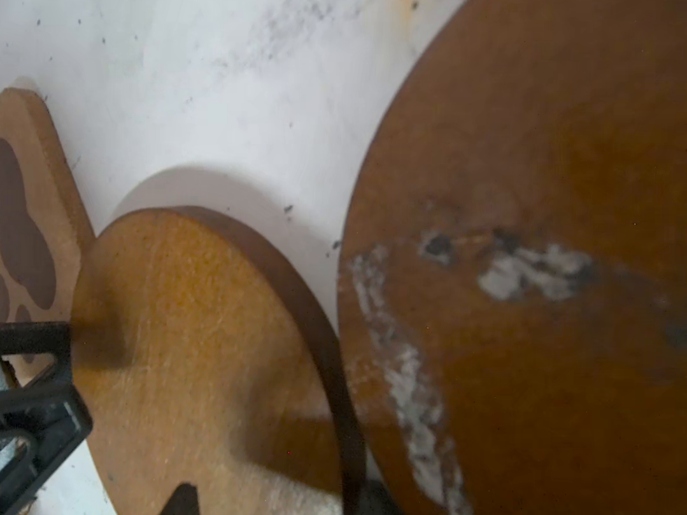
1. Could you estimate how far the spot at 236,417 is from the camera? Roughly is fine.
About 99 millimeters.
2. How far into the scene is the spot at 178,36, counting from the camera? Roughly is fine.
About 107 millimeters.
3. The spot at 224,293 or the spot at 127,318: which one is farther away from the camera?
The spot at 127,318.
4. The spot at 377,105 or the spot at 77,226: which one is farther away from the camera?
The spot at 77,226.
